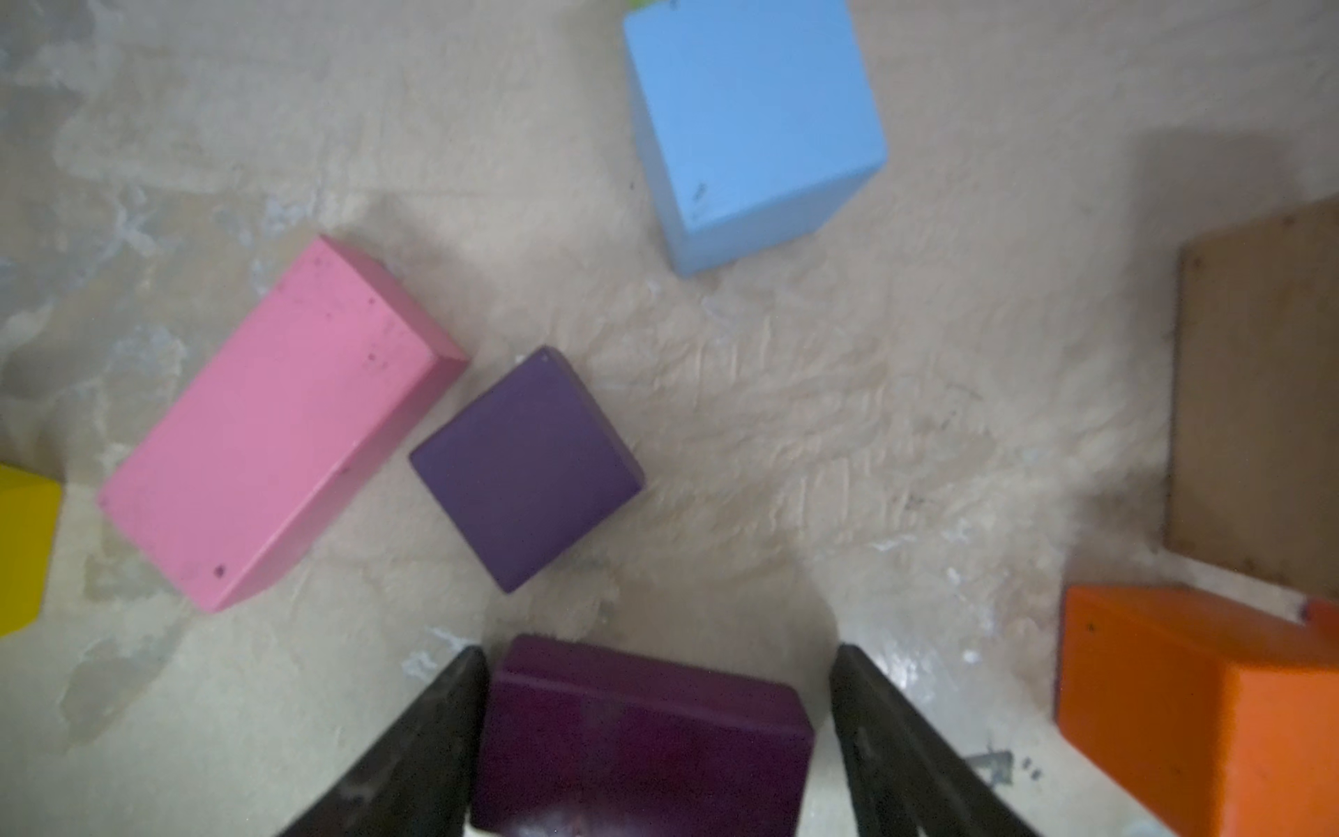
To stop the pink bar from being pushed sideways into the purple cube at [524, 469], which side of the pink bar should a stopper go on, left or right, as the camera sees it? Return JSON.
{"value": "right"}
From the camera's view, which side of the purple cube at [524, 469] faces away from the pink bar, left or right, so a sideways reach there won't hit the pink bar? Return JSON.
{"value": "right"}
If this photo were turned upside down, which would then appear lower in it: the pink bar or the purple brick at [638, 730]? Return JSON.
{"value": "the pink bar"}
